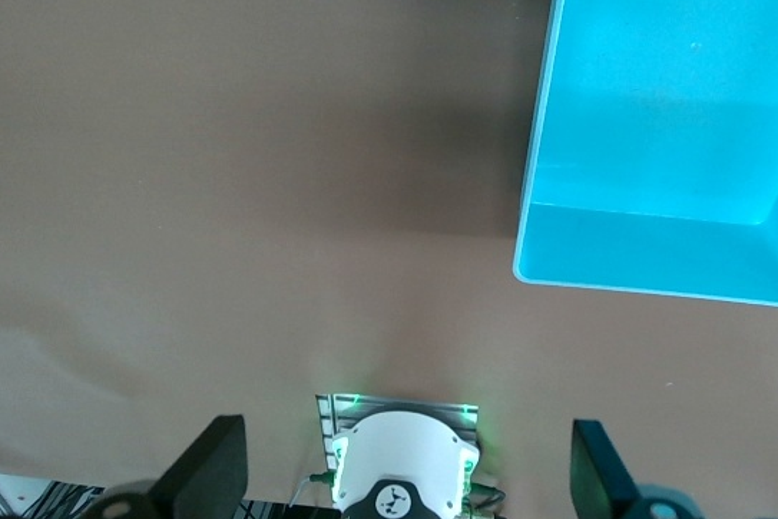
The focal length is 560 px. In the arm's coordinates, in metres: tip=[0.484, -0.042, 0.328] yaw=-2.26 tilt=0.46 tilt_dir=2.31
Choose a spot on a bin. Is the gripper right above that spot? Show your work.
Bin: at (562, 101)
Spot straight below the gripper: (460, 81)
Offset right in the image ≈ 0.081 m
Offset up in the image ≈ -0.015 m
Image right, in the arm's axes = (cos(yaw), sin(yaw)) = (cos(-2.26), sin(-2.26)) = (-0.636, -0.772)
Image up, in the arm's axes = (-sin(yaw), cos(yaw)) = (0.772, -0.636)
Move = offset right · image right + offset up · image up = 0.081 · (-0.636, -0.772) + (-0.015) · (0.772, -0.636) = (-0.063, -0.053) m
Target = tip + move = (0.484, -0.042) + (-0.063, -0.053) = (0.421, -0.095) m
Distance to move = √((-0.063)² + (-0.053)²) = 0.082 m
Lined up (within 0.02 m)? 0.082 ≥ 0.02, so no
